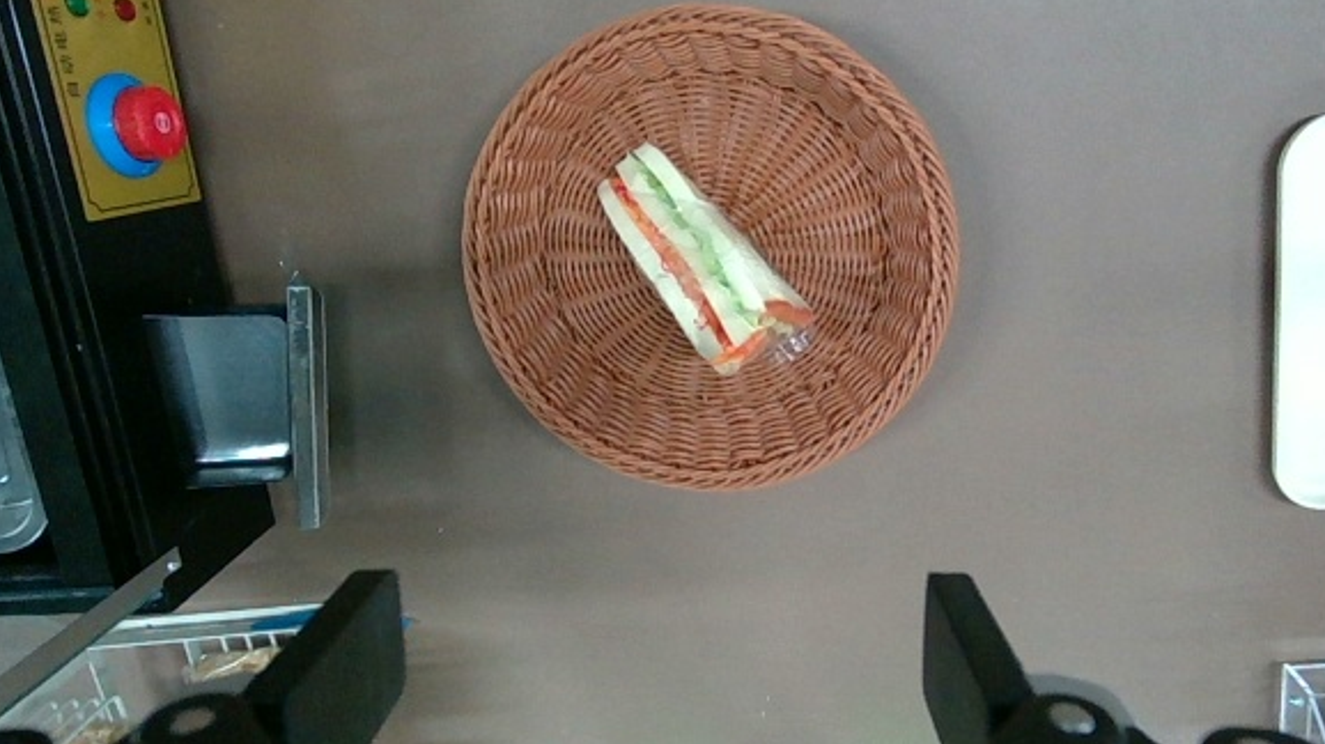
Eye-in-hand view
How wide does the basket at (871, 359) measure, in mm? Digits only.
289
Which is nearer to us in this shot, the basket at (871, 359) or the sandwich at (696, 258)?
sandwich
